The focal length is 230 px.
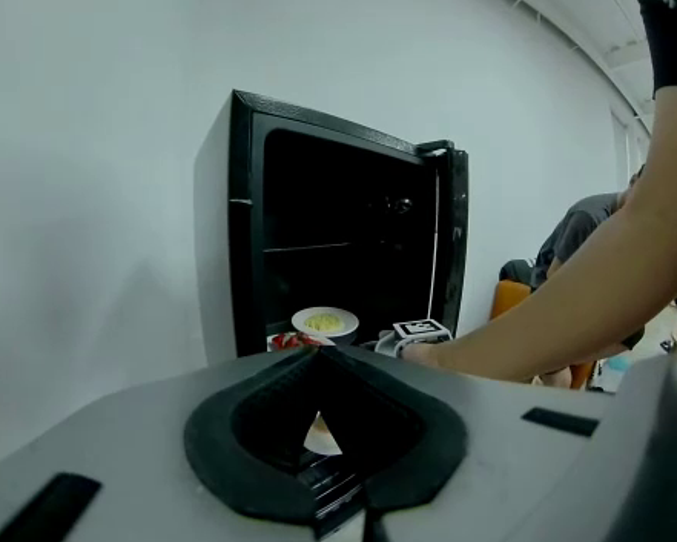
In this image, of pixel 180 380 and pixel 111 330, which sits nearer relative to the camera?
pixel 180 380

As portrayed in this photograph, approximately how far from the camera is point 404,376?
86 mm

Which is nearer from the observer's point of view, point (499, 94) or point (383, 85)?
point (383, 85)

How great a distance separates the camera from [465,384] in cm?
7.6

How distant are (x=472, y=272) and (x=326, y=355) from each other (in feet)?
4.53

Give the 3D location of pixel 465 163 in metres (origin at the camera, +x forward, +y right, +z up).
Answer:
(0.365, 0.234, 0.185)

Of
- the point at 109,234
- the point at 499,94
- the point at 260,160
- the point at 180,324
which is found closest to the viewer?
the point at 260,160

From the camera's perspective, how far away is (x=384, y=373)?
88mm

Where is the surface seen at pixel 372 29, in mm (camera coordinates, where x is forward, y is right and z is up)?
(735, 190, 1102)

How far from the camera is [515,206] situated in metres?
1.25

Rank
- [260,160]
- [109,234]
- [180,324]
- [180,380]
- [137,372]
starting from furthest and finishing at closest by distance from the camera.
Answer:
[180,324] → [137,372] → [109,234] → [260,160] → [180,380]

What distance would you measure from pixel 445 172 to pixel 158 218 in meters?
0.78

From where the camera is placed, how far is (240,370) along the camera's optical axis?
85 millimetres

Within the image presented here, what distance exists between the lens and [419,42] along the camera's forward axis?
2.708 feet

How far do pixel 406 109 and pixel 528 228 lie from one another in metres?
1.17

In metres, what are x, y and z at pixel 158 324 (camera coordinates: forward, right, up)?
(0.636, -0.577, -0.196)

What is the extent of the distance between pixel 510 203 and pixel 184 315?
1750 mm

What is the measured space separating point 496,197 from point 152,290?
5.576 feet

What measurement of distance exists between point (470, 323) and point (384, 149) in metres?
1.37

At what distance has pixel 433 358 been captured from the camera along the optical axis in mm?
274

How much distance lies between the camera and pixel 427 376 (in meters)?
0.09

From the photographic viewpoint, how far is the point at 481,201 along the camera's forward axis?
1161 millimetres

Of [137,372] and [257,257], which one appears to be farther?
[137,372]
